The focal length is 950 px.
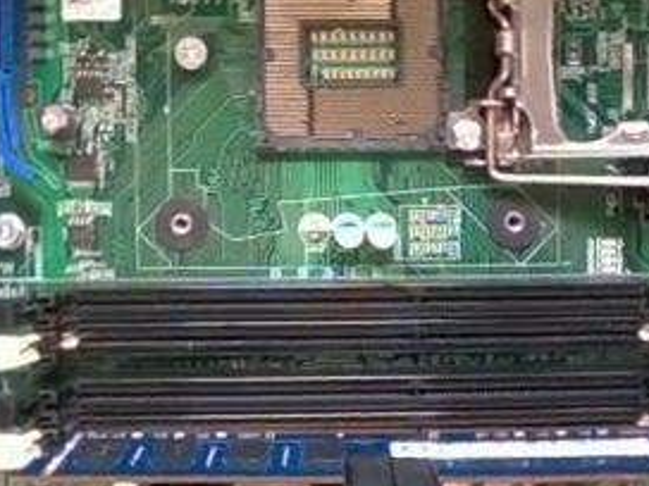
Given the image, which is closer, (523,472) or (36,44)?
(523,472)

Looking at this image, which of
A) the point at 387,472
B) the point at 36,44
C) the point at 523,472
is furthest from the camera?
the point at 36,44

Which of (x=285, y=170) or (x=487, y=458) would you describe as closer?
(x=487, y=458)

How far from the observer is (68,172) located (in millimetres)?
211

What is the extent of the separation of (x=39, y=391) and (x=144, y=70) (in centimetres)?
7.4

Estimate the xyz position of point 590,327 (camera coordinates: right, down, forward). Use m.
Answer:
(0.060, 0.019, 0.213)

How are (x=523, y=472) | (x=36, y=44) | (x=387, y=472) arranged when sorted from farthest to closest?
(x=36, y=44), (x=523, y=472), (x=387, y=472)

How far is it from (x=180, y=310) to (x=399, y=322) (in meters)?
0.049

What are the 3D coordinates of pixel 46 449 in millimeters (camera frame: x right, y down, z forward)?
(-58, 43, 198)

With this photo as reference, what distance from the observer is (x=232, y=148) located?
21.3 centimetres

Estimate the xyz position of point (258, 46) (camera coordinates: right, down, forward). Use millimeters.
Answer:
(-15, -44, 208)

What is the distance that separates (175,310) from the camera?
0.210 m

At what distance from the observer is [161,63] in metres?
0.210

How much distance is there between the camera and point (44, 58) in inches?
8.25

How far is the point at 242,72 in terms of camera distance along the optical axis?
21.1 cm

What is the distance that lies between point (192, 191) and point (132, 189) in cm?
1.3

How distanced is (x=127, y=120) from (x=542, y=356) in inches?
4.26

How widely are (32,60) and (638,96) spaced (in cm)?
13.8

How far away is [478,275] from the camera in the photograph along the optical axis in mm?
217

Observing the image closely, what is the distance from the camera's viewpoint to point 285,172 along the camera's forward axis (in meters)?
0.213

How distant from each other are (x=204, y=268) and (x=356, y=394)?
0.146 ft

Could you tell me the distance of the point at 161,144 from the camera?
0.212 metres

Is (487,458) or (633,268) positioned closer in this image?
(487,458)
